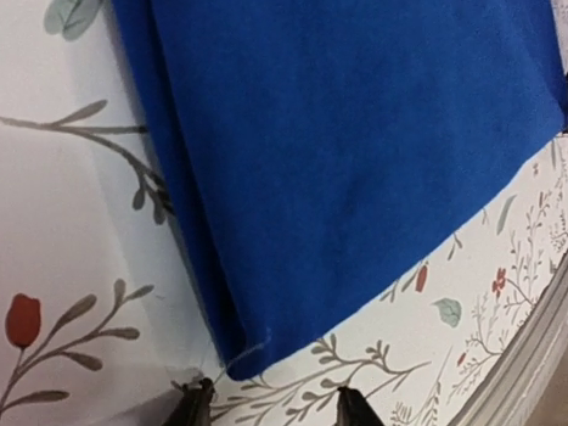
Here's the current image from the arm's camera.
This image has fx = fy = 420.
Prompt: Which vertical edge of the frame is not the closest one to the bare floral table cover near (45, 323), right or left?
Response: right

Prompt: If you kept only the pixel columns with index above width / 2, would the part of the bare floral table cover near (45, 323) still be visible?
Response: no

